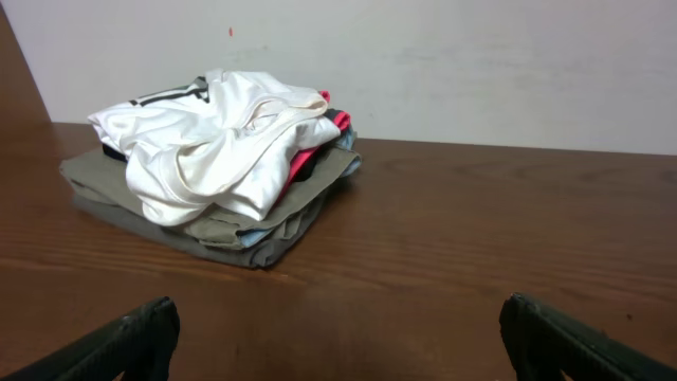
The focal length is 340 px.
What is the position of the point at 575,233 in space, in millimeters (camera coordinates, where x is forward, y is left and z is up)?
(401, -276, -50)

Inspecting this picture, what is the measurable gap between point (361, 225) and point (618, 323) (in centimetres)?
25.1

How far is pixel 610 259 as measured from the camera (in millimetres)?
366

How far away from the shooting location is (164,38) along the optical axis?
0.534 meters

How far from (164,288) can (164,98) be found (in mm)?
207

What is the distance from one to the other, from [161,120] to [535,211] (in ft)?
1.483

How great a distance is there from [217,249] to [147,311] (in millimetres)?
250

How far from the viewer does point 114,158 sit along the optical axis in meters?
0.374

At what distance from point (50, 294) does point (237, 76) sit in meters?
0.286

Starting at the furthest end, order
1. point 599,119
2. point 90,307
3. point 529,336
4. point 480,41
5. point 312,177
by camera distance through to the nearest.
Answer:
point 599,119
point 480,41
point 312,177
point 90,307
point 529,336

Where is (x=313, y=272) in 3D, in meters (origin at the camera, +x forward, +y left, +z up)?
(0.331, 0.027, -0.079)

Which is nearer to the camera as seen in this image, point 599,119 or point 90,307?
point 90,307

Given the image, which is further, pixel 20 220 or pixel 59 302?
pixel 20 220

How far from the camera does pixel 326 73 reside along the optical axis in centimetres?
55.3

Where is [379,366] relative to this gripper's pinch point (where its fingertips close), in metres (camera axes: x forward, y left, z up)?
(0.157, -0.029, -0.096)

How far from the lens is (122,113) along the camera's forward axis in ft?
1.127

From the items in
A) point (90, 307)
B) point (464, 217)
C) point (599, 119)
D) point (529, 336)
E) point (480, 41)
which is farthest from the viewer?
point (599, 119)

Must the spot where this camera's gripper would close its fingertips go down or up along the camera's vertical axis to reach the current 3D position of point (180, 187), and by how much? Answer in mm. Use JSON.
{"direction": "up", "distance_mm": 36}

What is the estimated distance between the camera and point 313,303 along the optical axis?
300 millimetres

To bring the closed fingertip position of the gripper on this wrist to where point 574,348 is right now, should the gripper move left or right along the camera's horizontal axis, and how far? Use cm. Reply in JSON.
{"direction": "right", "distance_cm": 4.7}

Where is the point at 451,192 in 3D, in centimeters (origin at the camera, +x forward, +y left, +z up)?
(46.8, -14.9, -0.2)

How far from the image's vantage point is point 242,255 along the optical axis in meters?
0.312

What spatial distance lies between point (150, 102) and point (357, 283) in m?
0.289

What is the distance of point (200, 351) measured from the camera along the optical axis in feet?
0.838

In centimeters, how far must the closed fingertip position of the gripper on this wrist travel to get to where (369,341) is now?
19.6

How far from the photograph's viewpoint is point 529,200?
18.03 inches

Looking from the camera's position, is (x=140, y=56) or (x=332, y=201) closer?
(x=332, y=201)
